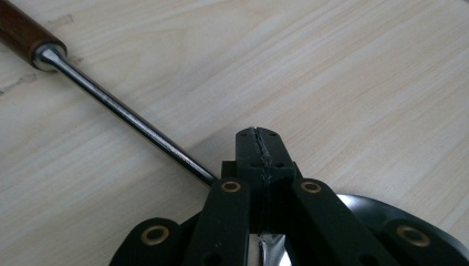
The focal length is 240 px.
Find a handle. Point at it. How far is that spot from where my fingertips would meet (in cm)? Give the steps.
Where the fingertips would meet: at (255, 149), depth ≈ 11.4 cm
Handle: at (24, 36), depth ≈ 11.0 cm
Forward = object depth - fingertip depth = 11.0 - 11.4 = -0.4 cm
Right of the fingertips ≈ -10.7 cm
Down from the fingertips ≈ -5.2 cm
Distance = √(forward² + right² + down²) = √((-0.4)² + (-10.7)² + (-5.2)²) = 11.9 cm
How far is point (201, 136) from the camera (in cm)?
12.7
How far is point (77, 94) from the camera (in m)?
0.12
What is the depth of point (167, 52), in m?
0.14
